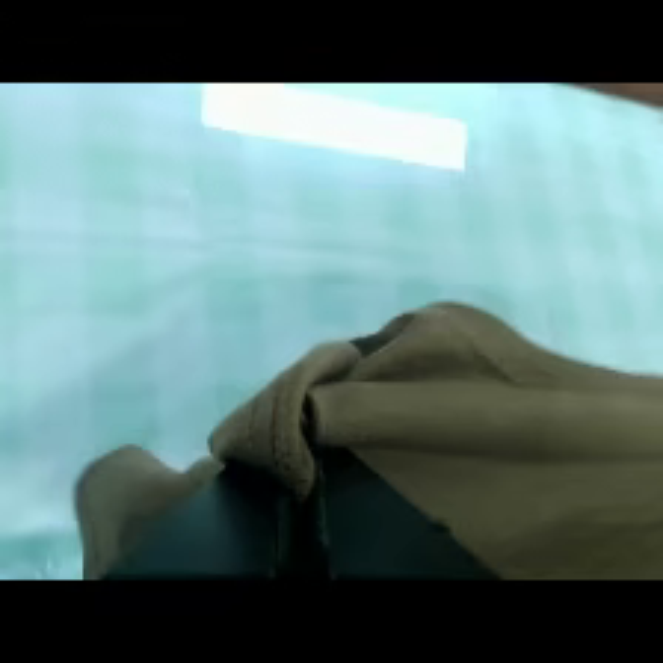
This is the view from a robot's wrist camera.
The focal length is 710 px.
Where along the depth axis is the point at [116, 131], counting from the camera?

It's 0.475 meters away.

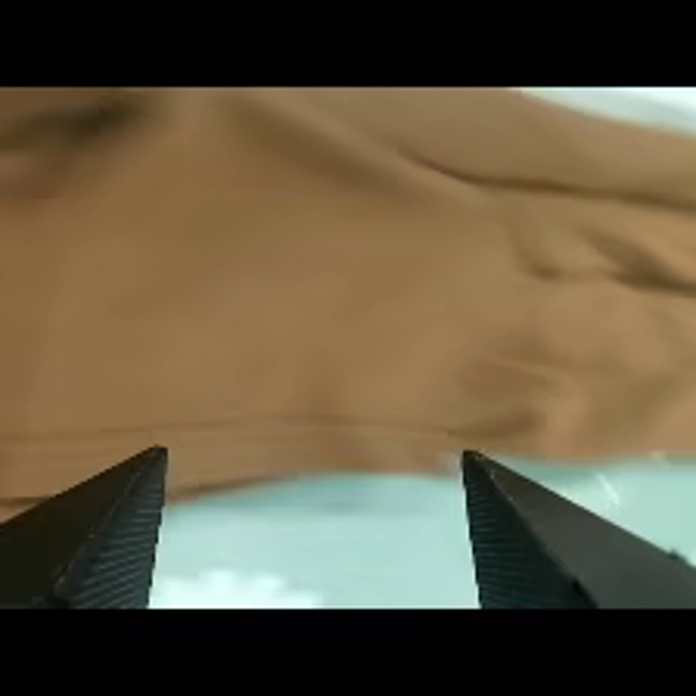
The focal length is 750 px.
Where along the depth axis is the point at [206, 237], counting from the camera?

It's 0.283 meters away.

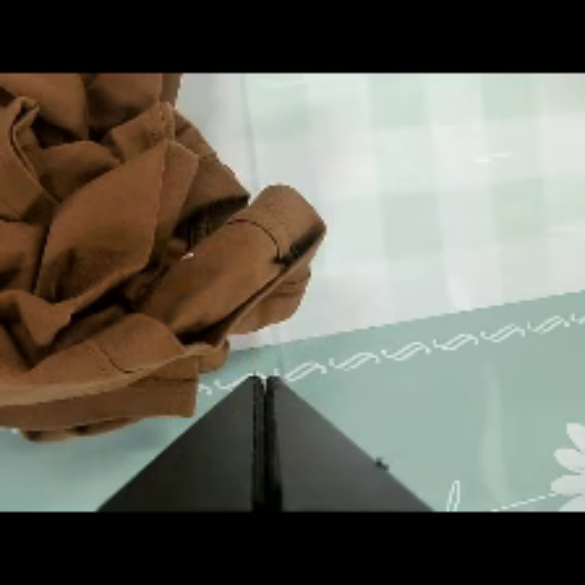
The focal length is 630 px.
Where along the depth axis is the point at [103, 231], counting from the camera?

It's 0.280 meters away.

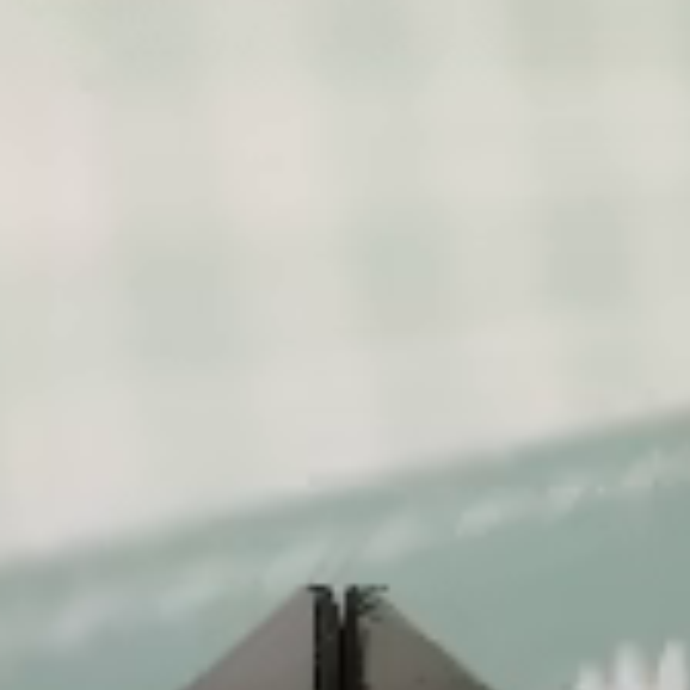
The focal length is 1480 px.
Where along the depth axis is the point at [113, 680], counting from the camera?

It's 0.410 meters away.

